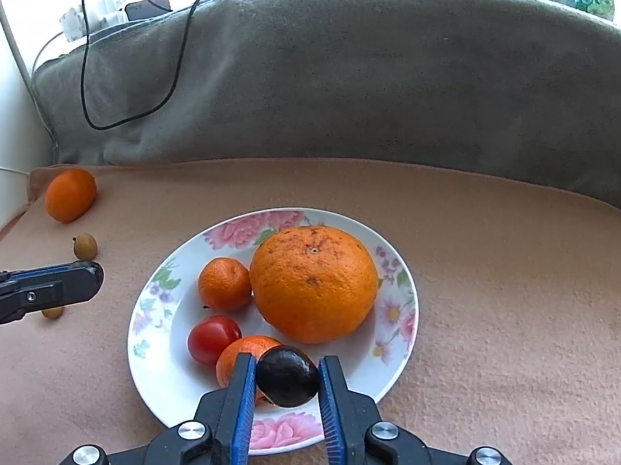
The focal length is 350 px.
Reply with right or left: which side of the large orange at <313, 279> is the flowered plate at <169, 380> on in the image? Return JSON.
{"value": "left"}
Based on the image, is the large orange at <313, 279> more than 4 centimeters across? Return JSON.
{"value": true}
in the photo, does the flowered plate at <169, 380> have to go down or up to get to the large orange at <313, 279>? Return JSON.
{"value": "up"}
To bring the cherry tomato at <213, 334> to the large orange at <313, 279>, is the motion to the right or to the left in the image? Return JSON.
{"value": "right"}
